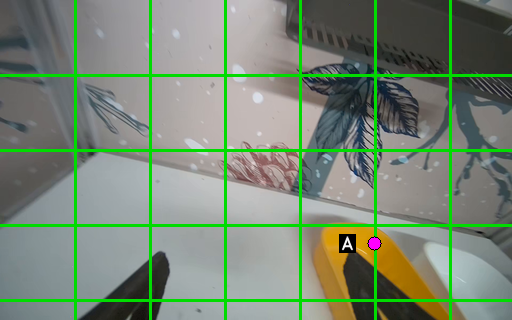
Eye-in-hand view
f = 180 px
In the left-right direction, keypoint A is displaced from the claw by 9.5 inches right.
